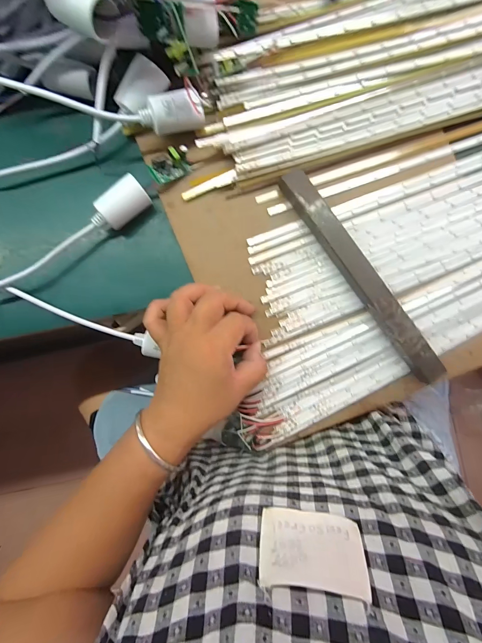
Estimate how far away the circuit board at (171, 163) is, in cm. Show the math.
Edges: (148, 168), (186, 149)
Physical span ≈ 3.9 cm
Apparent span = √((186 - 148)² + (168 - 149)²) = 42 px
Focal length ≈ 300 px
Distance from the camera = focal length · physical span / apparent span = 300 · 3.9 / 42 = 27.9 cm
